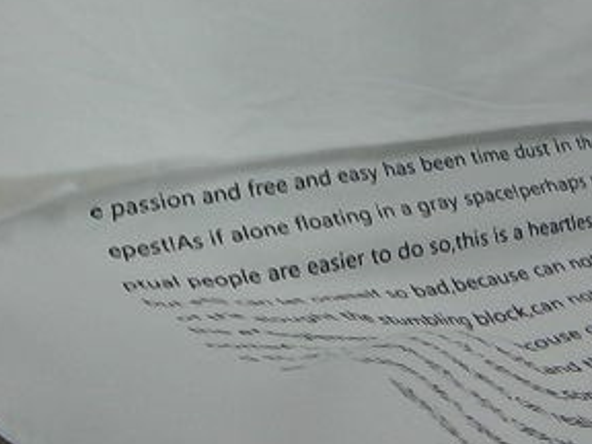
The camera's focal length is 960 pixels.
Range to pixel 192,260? About 0.472m
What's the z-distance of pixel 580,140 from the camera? About 0.577m
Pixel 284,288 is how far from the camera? About 0.487m
